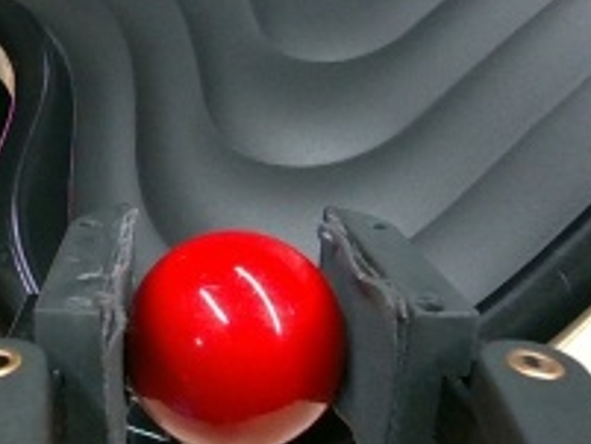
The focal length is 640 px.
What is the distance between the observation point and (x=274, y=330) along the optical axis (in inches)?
3.32

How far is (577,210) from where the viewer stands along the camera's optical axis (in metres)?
0.117

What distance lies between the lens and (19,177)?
0.137 m

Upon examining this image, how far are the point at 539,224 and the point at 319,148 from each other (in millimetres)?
43

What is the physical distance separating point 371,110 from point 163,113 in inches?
1.89

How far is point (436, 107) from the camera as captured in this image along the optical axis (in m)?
0.133

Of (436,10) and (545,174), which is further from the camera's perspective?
(436,10)

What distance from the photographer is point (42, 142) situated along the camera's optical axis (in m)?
0.145

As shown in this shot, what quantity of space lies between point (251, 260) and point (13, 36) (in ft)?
0.394

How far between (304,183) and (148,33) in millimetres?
63

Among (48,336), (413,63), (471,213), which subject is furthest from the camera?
(413,63)

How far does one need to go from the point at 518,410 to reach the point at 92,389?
0.147ft

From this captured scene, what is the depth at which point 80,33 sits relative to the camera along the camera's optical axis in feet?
0.547

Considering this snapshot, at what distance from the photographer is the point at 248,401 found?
82 millimetres

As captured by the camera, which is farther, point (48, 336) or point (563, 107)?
point (563, 107)

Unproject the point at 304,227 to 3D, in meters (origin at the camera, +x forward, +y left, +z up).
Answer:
(0.124, -0.001, -0.001)

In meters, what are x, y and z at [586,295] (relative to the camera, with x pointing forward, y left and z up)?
(0.110, -0.044, -0.012)

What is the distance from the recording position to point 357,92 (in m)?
0.138

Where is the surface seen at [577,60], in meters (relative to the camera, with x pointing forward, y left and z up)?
(0.131, -0.051, 0.030)

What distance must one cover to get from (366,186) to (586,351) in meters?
0.196

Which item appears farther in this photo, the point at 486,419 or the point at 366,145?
the point at 366,145

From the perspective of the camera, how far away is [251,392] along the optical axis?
8.2 cm

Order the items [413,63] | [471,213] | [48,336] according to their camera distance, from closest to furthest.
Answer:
[48,336]
[471,213]
[413,63]
